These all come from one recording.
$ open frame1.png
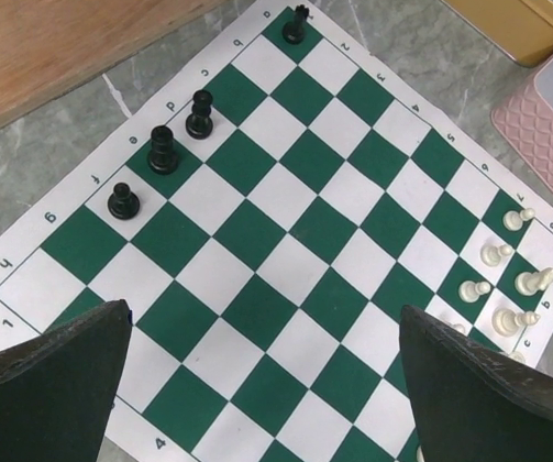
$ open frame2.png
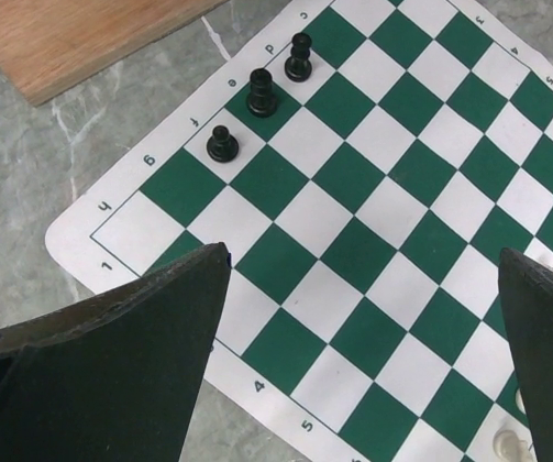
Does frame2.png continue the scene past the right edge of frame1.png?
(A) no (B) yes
A
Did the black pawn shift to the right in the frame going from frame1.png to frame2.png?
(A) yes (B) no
A
